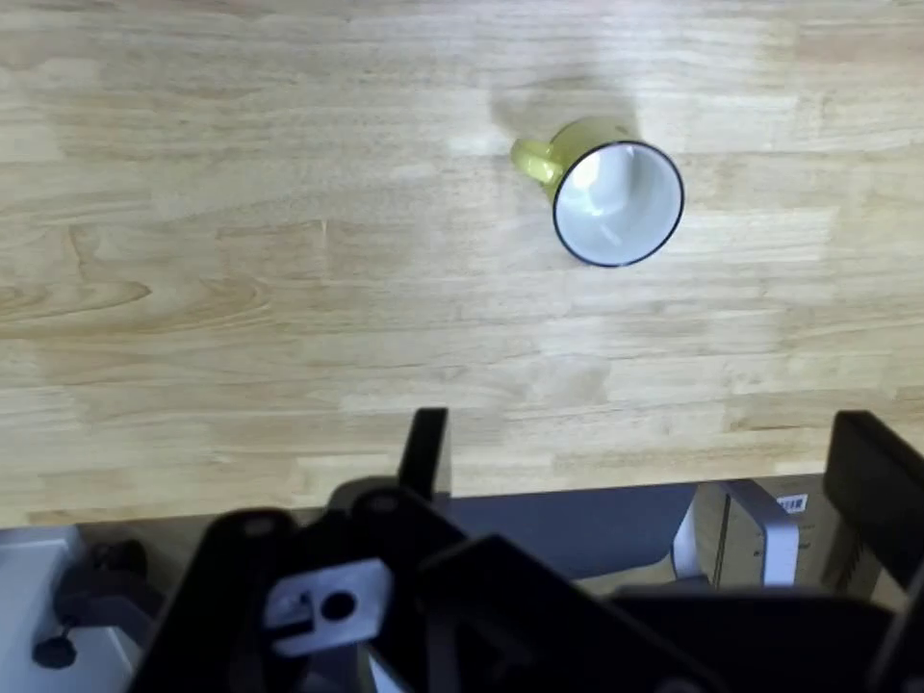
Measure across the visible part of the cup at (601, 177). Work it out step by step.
Actual size ≈ 11.9 cm
Opposite edges: (569, 123), (649, 256)
Size in pixels = √((649 − 569)² + (256 − 123)²) = 155 px
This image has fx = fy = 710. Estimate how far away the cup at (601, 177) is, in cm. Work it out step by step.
Distance = focal length × actual size ÷ size in pixels = 710 × 11.9 ÷ 155 = 54.5 cm
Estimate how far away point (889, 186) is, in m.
0.617
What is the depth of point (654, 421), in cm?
73.7
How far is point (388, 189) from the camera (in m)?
0.565
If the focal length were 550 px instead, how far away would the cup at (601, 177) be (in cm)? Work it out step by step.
Distance = focal length × actual size ÷ size in pixels = 550 × 11.9 ÷ 155 = 42.2 cm
